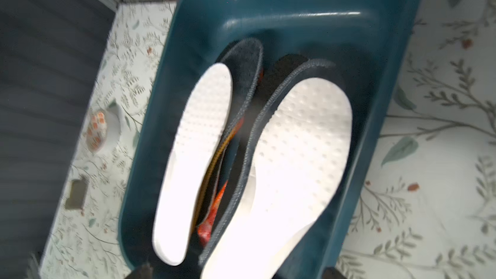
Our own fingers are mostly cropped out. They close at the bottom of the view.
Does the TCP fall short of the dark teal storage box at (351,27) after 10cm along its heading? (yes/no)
Yes.

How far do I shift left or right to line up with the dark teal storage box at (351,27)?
Right 11.4cm.

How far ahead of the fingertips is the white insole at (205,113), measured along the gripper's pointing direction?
17.3cm.

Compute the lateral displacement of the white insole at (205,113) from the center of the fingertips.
Left 3.9cm.

